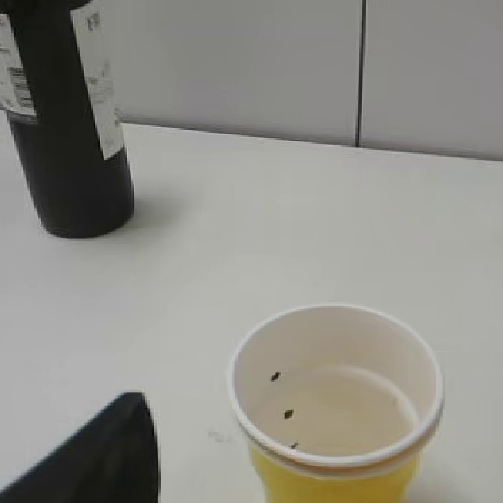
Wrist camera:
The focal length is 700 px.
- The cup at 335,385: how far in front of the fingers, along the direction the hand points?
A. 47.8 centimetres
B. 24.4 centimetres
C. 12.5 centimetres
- C. 12.5 centimetres
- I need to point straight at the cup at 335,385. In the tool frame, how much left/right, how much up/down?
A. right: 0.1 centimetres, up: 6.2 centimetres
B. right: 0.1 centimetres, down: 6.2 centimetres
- B. right: 0.1 centimetres, down: 6.2 centimetres
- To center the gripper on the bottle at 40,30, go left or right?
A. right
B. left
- B. left
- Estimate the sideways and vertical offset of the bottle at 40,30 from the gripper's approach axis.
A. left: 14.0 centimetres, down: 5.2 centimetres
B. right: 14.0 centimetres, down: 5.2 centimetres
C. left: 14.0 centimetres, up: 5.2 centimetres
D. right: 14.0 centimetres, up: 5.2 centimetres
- C. left: 14.0 centimetres, up: 5.2 centimetres
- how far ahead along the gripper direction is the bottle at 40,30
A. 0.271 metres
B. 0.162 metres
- A. 0.271 metres
